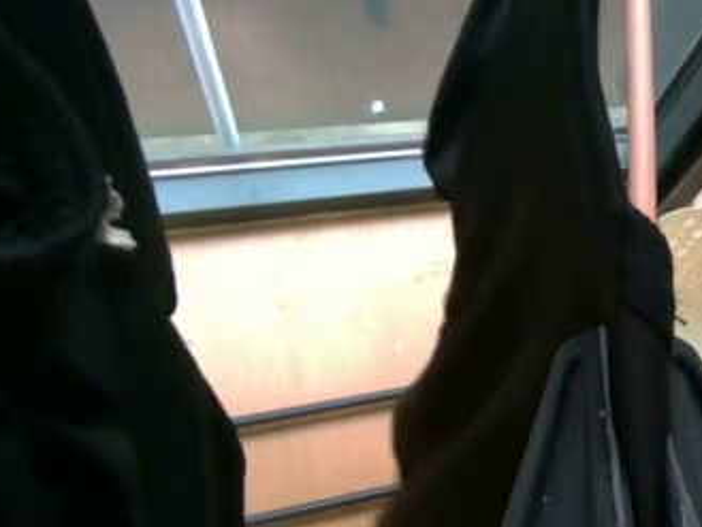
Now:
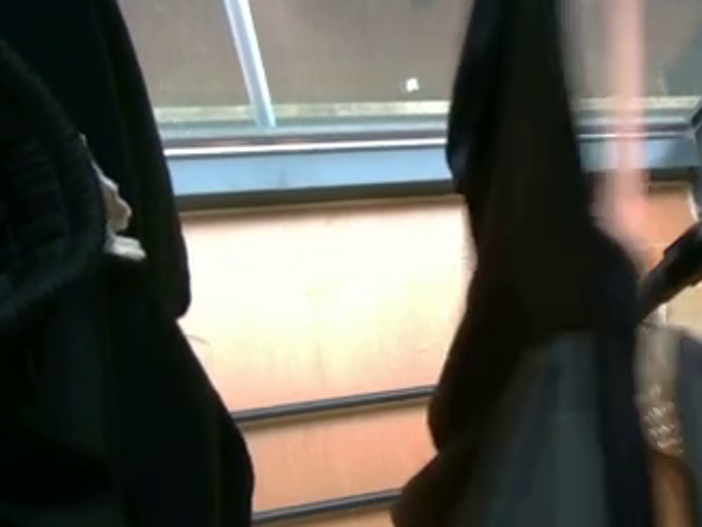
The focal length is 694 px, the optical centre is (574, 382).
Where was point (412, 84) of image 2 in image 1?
[378, 106]
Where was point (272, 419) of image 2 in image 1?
[251, 427]
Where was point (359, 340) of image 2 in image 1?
[334, 347]
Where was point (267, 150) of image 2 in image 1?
[235, 168]
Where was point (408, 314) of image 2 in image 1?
[380, 320]
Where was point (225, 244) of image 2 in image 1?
[198, 260]
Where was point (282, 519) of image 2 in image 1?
[267, 523]
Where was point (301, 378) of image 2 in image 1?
[279, 387]
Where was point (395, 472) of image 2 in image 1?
[376, 473]
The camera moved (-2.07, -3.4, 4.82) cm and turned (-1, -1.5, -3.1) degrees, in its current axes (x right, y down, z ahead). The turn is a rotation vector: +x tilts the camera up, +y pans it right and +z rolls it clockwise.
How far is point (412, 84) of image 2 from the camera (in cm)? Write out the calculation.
Match in image 1: (378, 106)
Lens distortion: small
Without the rotation = (378, 106) rotated by (1, 1.5, 3.1) degrees = (412, 84)
Disparity in x = 412 - 412 = 0 px, too small to triangulate
Depth by eye ≈ 117.8 cm
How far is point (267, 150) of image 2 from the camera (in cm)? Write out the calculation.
Match in image 1: (235, 168)
Lens distortion: small
Without the rotation = (235, 168) rotated by (1, 1.5, 3.1) degrees = (268, 140)
Disparity in y = 140 - 150 = -10 px
Pixels from centre = 140 - 382 = -242 px
Depth = (focal length × move down - pixels from centre × move ahead) / disparity = (694 × (-3.4) - (-242) × 4.82) / (-10) = (-2359.6 - (-1166.44)) / (-10) = -1193.16 / (-10) = 119.3 cm
